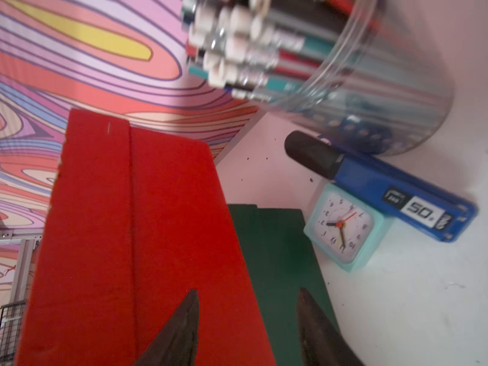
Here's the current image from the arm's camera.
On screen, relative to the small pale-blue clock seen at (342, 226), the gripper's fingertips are lower.
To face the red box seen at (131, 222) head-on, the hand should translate 8.2cm left and 0.2cm up.
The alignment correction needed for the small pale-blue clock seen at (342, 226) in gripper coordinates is 8.7cm right and 3.3cm down.
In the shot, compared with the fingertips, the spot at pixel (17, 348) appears lower.
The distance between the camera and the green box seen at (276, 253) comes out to 20.4cm.
